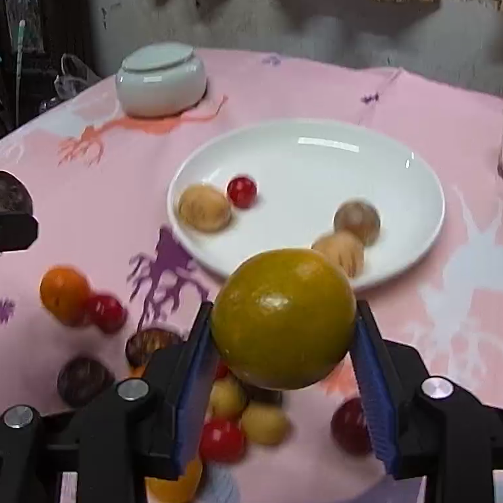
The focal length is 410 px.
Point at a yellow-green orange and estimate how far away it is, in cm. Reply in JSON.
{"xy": [283, 316], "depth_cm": 9.3}
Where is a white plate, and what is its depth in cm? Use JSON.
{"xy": [305, 164], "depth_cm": 44.4}
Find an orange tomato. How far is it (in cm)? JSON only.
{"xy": [63, 286], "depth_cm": 27.3}
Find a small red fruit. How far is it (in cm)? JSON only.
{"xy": [224, 441], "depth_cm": 20.2}
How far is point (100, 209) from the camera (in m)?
0.394
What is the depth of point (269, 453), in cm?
21.5
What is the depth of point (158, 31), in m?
1.318
